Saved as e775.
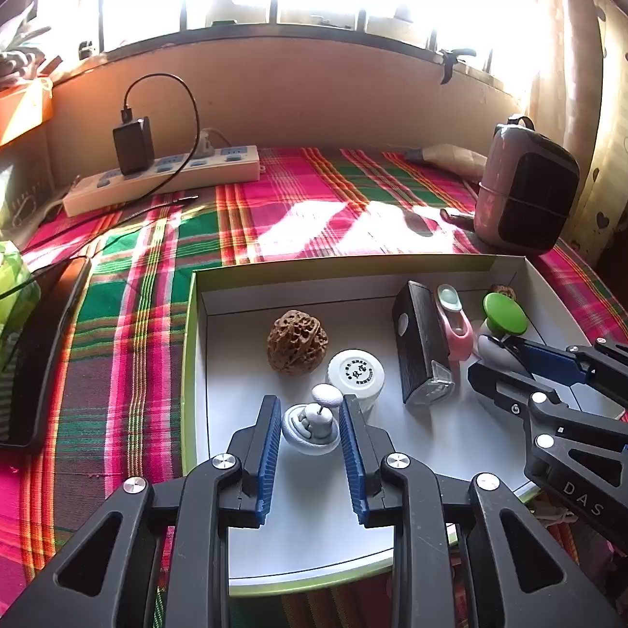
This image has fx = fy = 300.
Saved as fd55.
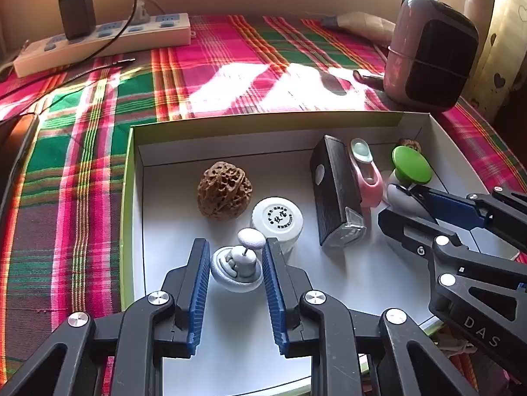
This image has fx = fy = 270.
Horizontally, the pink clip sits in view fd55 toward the right.
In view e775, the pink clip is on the right.
